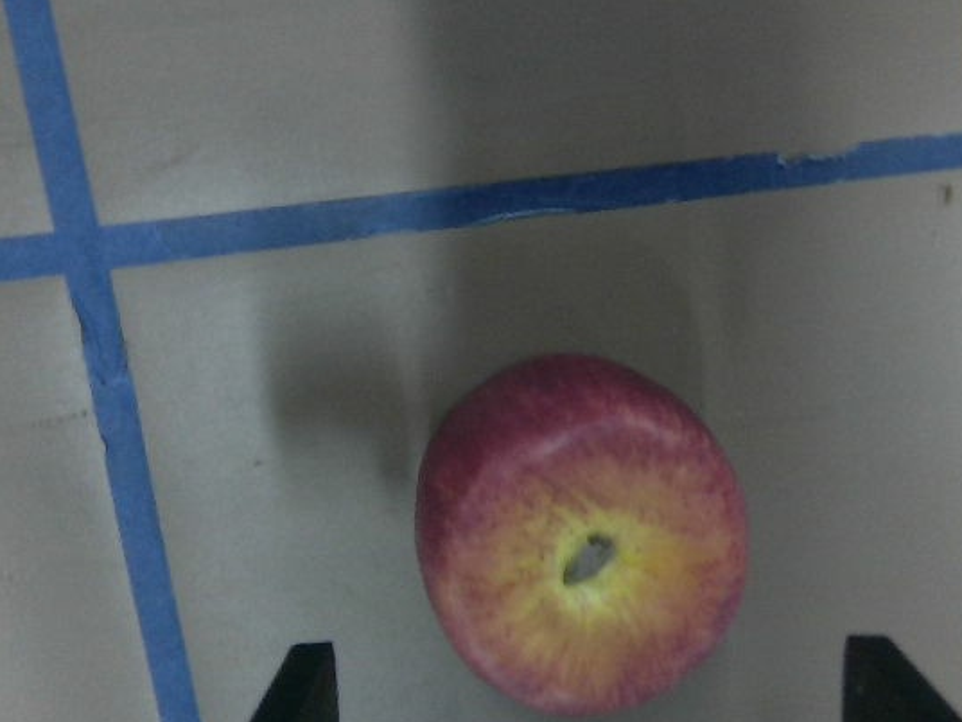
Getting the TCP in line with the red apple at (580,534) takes 0.0 cm to the left and 2.1 cm up.
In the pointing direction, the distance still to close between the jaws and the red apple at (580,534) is 1.1 cm.
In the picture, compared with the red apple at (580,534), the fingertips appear lower.
